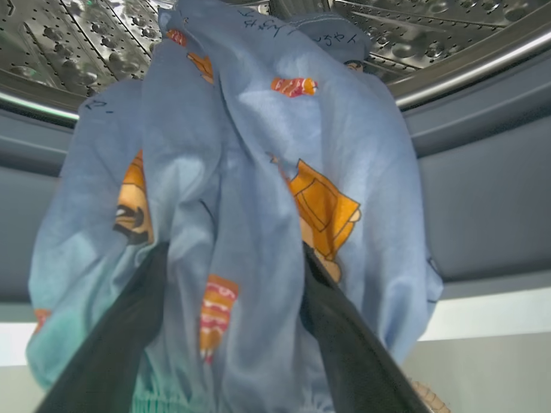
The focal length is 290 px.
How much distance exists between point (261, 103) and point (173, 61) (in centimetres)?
4.2

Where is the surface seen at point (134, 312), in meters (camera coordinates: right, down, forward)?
(-0.034, 0.026, 0.069)

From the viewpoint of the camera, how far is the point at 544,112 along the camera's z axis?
112mm

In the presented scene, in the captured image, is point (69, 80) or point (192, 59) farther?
point (69, 80)

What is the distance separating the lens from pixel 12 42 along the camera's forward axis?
215 mm

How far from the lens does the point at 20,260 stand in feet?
0.300

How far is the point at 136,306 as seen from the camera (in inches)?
2.76

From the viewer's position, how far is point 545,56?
0.121m

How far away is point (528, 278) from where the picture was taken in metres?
0.096

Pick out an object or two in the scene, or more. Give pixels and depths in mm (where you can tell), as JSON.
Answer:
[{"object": "blue bear-print garment", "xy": [240, 168]}, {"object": "steel drum", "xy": [36, 31], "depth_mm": 232}]

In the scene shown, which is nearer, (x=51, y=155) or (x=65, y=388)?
(x=65, y=388)

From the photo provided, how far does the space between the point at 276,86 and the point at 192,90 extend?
3.2 cm

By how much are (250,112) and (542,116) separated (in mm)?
105

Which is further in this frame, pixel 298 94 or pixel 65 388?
pixel 298 94

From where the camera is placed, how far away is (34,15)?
23.3cm

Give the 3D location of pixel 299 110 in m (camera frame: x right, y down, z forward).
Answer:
(0.009, -0.036, 0.112)

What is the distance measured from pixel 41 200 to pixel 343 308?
0.115 metres

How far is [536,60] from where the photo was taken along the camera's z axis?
12.3 cm
